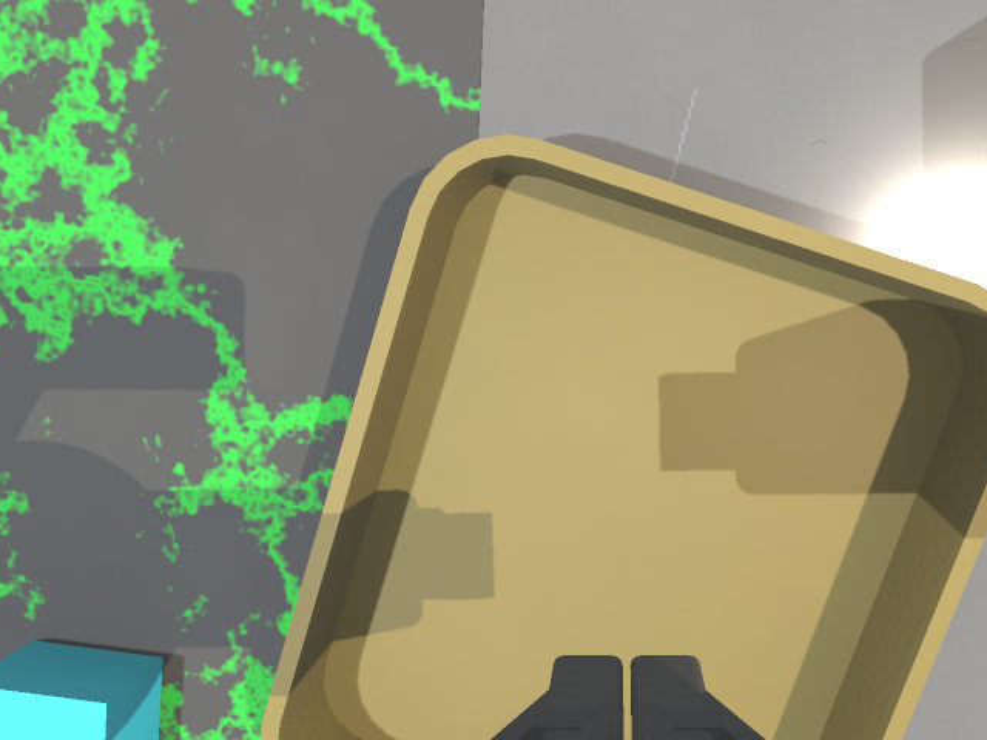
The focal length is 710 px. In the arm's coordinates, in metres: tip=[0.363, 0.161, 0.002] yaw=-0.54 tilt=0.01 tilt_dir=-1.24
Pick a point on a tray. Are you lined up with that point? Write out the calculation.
Tray: pixel (650, 461)
Going straight down, the gripper lands at: (620, 491)
Error right in the image ≈ 0.009 m
Error up in the image ≈ 0.009 m
Image right, in the arm's axes = (cos(yaw), sin(yaw)) = (cos(-0.54), sin(-0.54)) = (0.858, -0.514)
Image up, in the arm's axes = (-sin(yaw), cos(yaw)) = (0.514, 0.858)
Move = error right × image right + error up × image up = 0.009 × (0.858, -0.514) + 0.009 × (0.514, 0.858) = (0.012, 0.003) m
New position = tip + move = (0.363, 0.161) + (0.012, 0.003) = (0.375, 0.164) m
Distance to move = √(0.012² + 0.003²) = 0.012 m
Lined up (within 0.02 m)? 0.012 < 0.02, so yes
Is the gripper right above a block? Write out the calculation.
Block: pixel (64, 696)
Going straight down, the gripper lands at: (620, 491)
Error right in the image ≈ -0.152 m
Error up in the image ≈ -0.049 m
Image right, in the arm's axes = (cos(yaw), sin(yaw)) = (cos(-0.54), sin(-0.54)) = (0.858, -0.514)
Image up, in the arm's axes = (-sin(yaw), cos(yaw)) = (0.514, 0.858)
Move = error right × image right + error up × image up = -0.152 × (0.858, -0.514) + (-0.049) × (0.514, 0.858) = (-0.156, 0.036) m
New position = tip + move = (0.363, 0.161) + (-0.156, 0.036) = (0.207, 0.197) m
Distance to move = √((-0.156)² + 0.036²) = 0.160 m
Lined up (within 0.02 m)? 0.160 ≥ 0.02, so no
